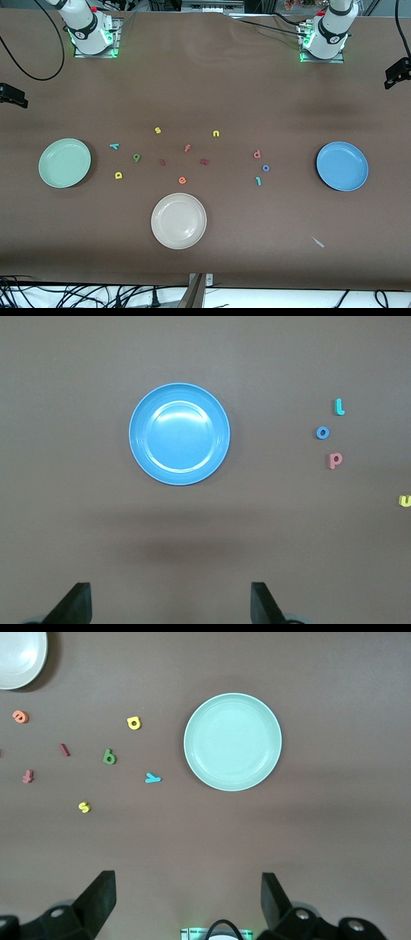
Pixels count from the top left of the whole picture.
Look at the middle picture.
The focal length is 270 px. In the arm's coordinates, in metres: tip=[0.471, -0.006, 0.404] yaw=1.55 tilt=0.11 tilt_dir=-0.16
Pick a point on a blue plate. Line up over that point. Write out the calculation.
Blue plate: at (179, 434)
Going straight down, the gripper lands at: (187, 479)
Error right in the picture ≈ -0.013 m
Error up in the picture ≈ 0.090 m
Picture right, in the arm's axes = (cos(yaw), sin(yaw)) = (cos(1.55), sin(1.55)) = (0.021, 1.000)
Picture up, in the arm's axes = (-sin(yaw), cos(yaw)) = (-1.000, 0.021)
Move = error right × picture right + error up × picture up = -0.013 × (0.021, 1.000) + 0.090 × (-1.000, 0.021) = (-0.090, -0.011) m
New position = tip + move = (0.471, -0.006) + (-0.090, -0.011) = (0.381, -0.017) m
Distance to move = √((-0.090)² + (-0.011)²) = 0.091 m
Lined up to begin with (within 0.02 m)? 0.091 ≥ 0.02, so no
